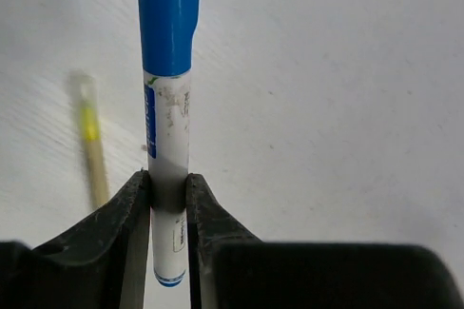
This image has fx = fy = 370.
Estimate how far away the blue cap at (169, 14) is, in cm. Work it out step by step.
Actual span ≈ 1.6 cm
Opposite edges: (139, 14), (197, 14)
Apparent span = 197 - 139 = 58 px
Distance from the camera = focal length × actual span / apparent span = 370 × 1.6 / 58 = 10.2 cm
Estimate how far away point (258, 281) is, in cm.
3.2
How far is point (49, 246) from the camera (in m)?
0.076
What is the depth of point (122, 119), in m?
0.244
